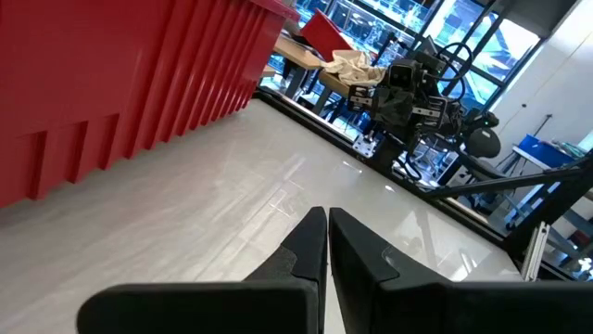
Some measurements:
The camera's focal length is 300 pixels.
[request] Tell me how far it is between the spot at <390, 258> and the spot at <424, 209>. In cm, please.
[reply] 74.2cm
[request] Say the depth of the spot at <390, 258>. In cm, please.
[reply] 6.8cm
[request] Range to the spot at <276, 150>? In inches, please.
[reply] 24.1in
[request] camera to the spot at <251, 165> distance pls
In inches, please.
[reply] 20.0in
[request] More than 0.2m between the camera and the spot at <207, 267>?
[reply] yep
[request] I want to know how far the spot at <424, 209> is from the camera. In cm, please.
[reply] 74.5cm
